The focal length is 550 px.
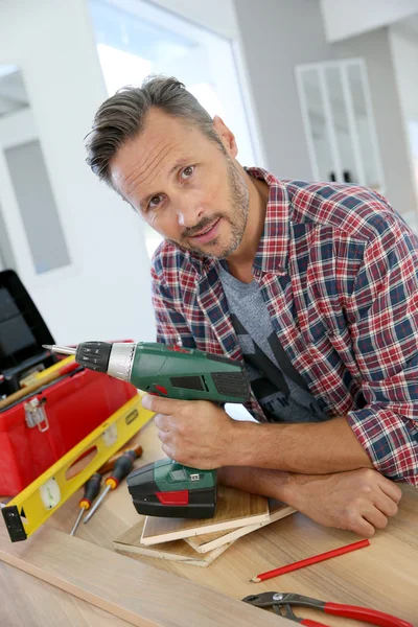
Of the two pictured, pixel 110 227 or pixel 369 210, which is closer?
pixel 369 210

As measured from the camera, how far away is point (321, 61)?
531 cm

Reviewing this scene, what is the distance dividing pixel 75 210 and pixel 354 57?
14.7ft

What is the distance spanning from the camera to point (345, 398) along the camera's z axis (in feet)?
3.77

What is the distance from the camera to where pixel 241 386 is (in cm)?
97

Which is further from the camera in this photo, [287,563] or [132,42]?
[132,42]

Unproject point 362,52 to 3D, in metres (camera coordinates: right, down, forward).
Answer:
(1.66, -2.83, 6.00)

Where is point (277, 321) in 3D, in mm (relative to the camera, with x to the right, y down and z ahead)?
(138, 16, 1114)

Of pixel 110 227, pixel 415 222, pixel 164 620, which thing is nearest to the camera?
pixel 164 620

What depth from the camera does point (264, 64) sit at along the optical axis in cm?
440

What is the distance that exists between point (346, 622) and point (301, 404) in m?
0.59

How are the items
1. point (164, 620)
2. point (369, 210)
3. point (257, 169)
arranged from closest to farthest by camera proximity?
point (164, 620), point (369, 210), point (257, 169)

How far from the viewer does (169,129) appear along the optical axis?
1077 mm

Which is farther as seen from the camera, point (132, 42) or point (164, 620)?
point (132, 42)

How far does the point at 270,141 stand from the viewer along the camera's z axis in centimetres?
436

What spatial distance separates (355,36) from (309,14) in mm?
865

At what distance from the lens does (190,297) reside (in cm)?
130

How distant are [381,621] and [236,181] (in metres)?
0.81

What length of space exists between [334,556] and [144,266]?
84.1 inches

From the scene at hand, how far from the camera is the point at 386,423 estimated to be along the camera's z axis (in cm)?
94

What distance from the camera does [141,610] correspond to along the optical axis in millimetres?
732

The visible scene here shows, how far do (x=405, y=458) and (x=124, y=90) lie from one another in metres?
0.87

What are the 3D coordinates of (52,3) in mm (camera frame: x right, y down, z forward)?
(-675, -1339, 2391)
